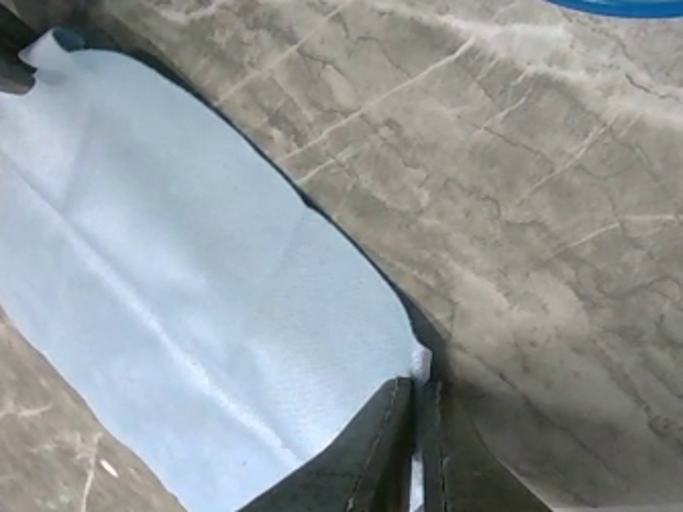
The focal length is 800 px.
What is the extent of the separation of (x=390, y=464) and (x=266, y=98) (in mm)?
73

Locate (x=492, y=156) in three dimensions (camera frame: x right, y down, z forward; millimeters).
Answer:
(23, -15, 118)

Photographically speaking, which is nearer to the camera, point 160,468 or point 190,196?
point 190,196

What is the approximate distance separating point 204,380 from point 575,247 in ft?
0.365

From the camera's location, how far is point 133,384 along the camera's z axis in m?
0.225

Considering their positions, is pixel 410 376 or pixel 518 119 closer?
pixel 518 119

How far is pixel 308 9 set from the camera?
130mm

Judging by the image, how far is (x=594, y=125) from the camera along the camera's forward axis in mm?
105

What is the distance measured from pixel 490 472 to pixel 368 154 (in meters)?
0.060

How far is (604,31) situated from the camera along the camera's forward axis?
9.9 cm

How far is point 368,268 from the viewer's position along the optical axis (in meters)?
0.146

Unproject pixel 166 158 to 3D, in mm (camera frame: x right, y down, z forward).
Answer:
(-35, -19, 168)

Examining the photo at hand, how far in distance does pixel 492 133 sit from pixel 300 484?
57 millimetres

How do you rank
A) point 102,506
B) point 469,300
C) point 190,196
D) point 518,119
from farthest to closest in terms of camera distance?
point 102,506 → point 190,196 → point 469,300 → point 518,119

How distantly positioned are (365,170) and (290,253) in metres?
0.029

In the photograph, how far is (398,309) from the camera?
0.475 feet

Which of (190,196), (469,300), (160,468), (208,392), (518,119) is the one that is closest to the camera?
(518,119)

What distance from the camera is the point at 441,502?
88 millimetres

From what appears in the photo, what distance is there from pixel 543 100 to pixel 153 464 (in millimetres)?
175

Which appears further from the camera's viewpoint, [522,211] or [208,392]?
[208,392]

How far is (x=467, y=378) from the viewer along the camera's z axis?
0.142m

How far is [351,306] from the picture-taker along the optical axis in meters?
0.152

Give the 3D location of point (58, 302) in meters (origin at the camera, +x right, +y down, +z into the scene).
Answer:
(-0.078, 0.013, 0.233)
